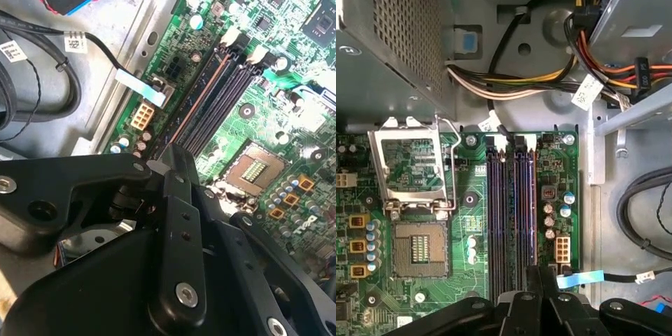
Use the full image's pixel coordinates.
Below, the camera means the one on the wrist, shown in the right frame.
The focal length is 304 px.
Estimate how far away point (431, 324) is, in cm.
9.3
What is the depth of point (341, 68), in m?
0.11
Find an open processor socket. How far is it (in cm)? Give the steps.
Location: (419, 248)
Endpoints: (393, 249), (447, 249)
Size in the image = 447 - 393 = 54 px
Physical size: about 4.0 cm
Distance from the camera = focal length * physical size / size in the image = 304 * 4.0 / 54 = 22.5 cm
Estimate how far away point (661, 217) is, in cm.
24.0
